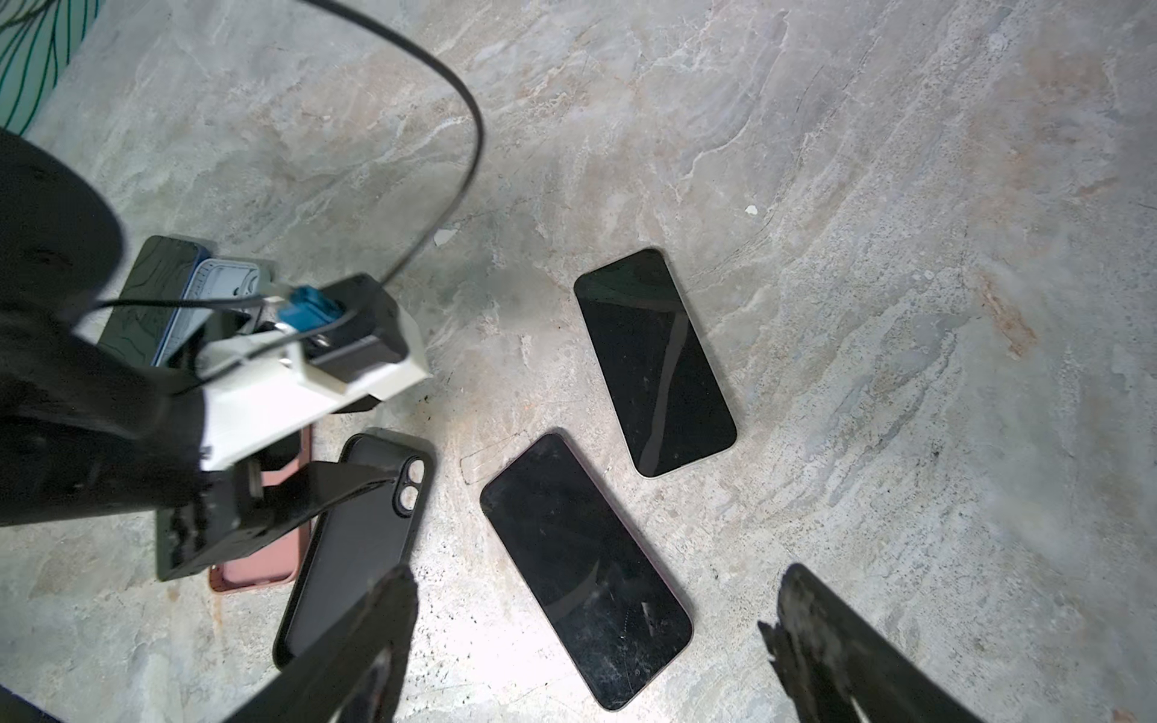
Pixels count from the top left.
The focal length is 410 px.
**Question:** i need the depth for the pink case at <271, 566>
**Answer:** Estimated at 11.5 in.

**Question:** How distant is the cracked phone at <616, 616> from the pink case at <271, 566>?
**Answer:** About 9.9 in, straight-line.

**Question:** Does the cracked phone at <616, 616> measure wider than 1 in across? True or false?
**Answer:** True

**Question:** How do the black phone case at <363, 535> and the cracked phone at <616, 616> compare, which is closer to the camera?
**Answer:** It looks like the cracked phone is nearer.

